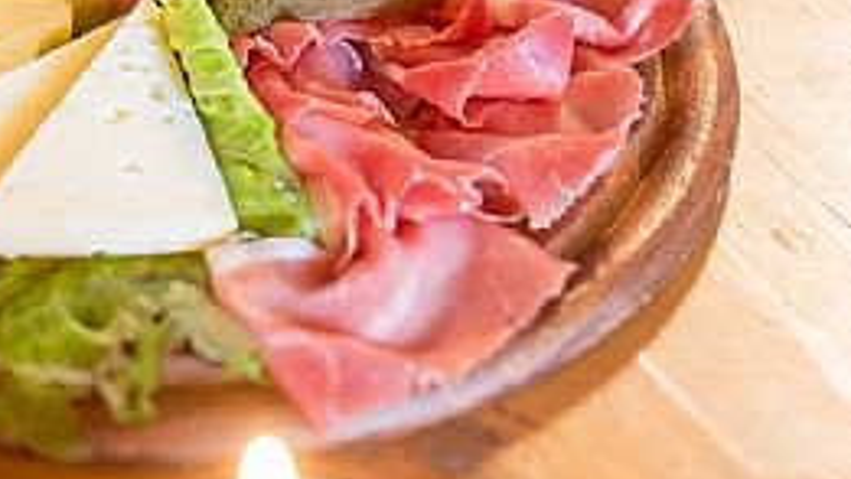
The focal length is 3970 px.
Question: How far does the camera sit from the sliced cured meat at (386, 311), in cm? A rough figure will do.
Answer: 95

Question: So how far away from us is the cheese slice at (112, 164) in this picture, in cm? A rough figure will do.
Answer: 98

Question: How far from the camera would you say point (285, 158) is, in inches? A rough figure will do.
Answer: 39

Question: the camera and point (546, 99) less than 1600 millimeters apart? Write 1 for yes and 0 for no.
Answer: 1

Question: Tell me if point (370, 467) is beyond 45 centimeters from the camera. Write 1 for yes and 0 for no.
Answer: 1

